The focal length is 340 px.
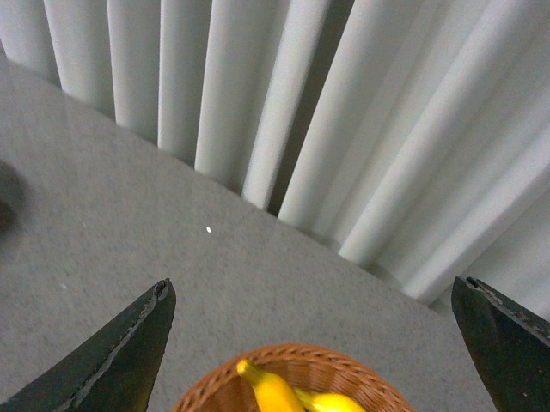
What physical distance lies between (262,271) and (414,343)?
0.731ft

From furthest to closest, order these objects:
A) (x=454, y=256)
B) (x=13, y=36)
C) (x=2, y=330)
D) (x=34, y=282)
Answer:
(x=13, y=36) > (x=454, y=256) > (x=34, y=282) > (x=2, y=330)

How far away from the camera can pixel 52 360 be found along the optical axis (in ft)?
1.099

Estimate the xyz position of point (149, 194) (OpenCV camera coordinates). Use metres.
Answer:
(-0.196, -0.024, 0.529)

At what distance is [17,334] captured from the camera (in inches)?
13.58

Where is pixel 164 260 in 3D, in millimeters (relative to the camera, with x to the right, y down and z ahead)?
(-146, 66, 450)

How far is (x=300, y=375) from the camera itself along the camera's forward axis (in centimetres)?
34.5

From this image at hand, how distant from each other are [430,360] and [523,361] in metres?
0.418

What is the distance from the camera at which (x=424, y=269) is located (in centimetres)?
49.7

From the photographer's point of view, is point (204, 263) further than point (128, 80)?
No

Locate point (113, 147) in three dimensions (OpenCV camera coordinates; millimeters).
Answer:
(-280, -109, 587)

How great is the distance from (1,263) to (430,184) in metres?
0.530

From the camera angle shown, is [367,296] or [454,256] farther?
[367,296]

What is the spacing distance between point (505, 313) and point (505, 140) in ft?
1.208

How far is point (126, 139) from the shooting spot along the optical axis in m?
0.611

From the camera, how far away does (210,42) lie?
0.447 meters

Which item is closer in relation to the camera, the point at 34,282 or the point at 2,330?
the point at 2,330

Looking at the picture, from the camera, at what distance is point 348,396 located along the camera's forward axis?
332 millimetres

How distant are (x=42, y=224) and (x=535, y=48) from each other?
1.956ft

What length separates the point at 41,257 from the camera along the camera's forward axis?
0.411 m

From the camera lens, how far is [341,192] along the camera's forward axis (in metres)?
0.511

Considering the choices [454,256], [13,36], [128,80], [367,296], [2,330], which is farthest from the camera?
[13,36]

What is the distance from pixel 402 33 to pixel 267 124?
0.206 m
